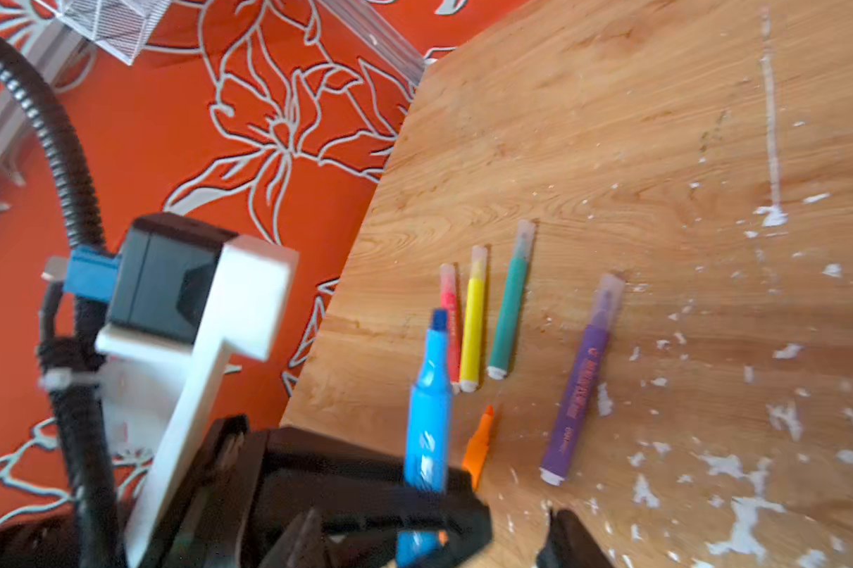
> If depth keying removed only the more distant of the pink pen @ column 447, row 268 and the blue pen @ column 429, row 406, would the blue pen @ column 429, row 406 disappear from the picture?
No
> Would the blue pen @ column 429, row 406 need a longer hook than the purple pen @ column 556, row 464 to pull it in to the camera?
No
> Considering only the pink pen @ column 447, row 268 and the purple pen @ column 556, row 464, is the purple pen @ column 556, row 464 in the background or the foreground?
The foreground
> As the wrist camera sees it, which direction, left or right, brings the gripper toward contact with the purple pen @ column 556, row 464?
Right
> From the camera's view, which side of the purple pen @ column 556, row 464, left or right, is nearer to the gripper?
Left
